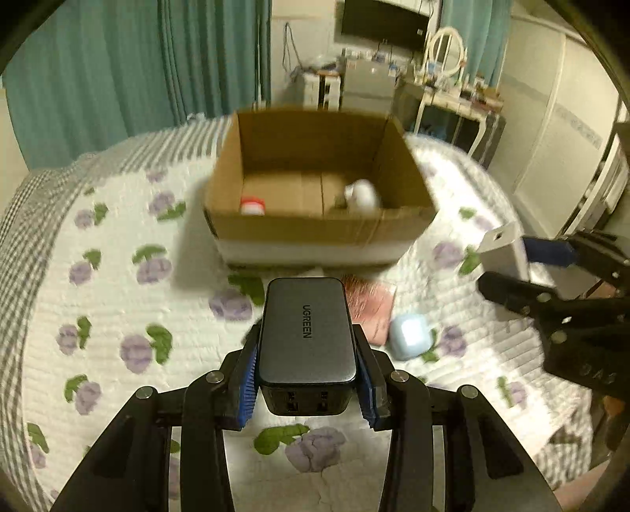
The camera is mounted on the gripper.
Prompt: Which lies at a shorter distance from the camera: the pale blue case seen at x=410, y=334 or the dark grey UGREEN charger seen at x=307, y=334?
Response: The dark grey UGREEN charger

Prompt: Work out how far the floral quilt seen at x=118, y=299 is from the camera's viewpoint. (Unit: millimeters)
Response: About 230 mm

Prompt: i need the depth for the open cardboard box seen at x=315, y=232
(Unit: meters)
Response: About 0.206 m

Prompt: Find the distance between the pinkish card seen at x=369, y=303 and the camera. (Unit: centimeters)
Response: About 25.5 cm

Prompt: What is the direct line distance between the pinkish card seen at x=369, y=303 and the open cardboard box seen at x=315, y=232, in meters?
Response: About 0.104 m

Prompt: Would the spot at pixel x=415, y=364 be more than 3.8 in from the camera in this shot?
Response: Yes

